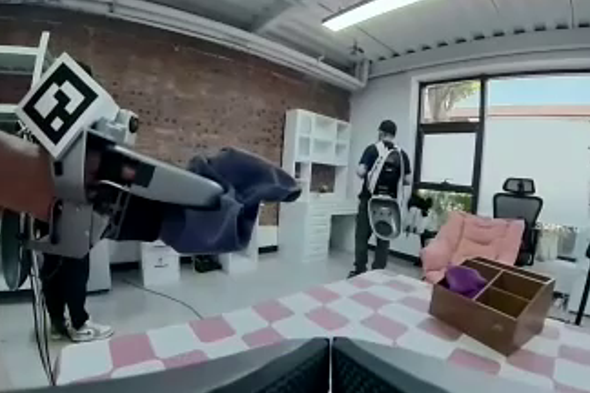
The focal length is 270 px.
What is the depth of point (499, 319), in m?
0.414
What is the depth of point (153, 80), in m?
2.388
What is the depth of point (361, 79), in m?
3.940
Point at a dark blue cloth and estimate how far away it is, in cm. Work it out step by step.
Location: (223, 228)
Opposite edges: (201, 254), (256, 157)
Span in the image = √((256 - 201)² + (254 - 157)²) = 112 px
True span ≈ 9.9 cm
Distance = focal length × true span / span in the image = 270 × 9.9 / 112 = 23.9 cm
